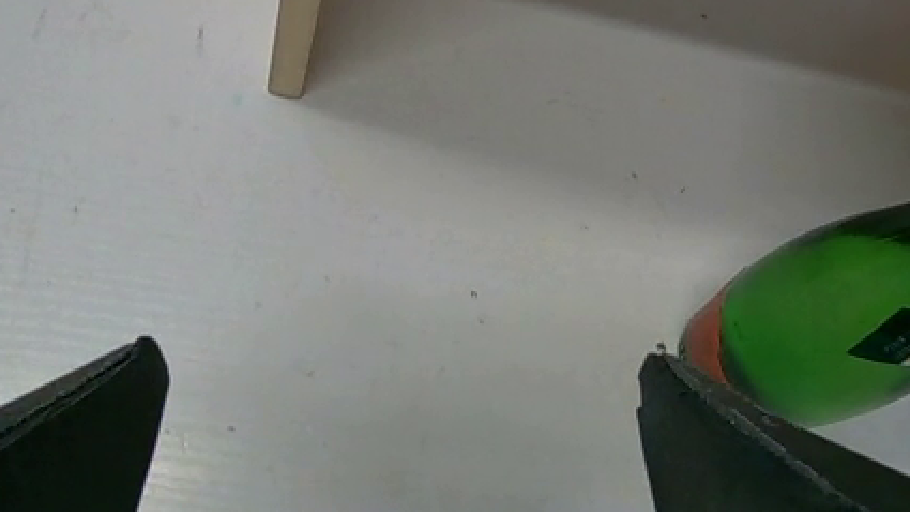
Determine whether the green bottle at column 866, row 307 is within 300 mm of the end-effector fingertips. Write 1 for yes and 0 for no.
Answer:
1
